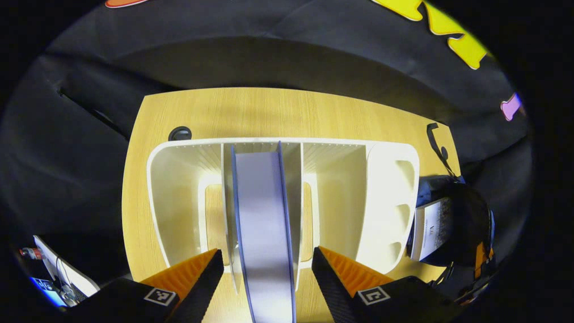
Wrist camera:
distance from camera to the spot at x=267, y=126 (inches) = 15.1
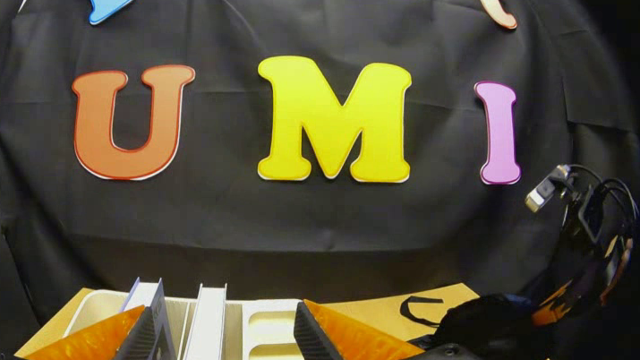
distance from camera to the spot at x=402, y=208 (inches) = 26.3
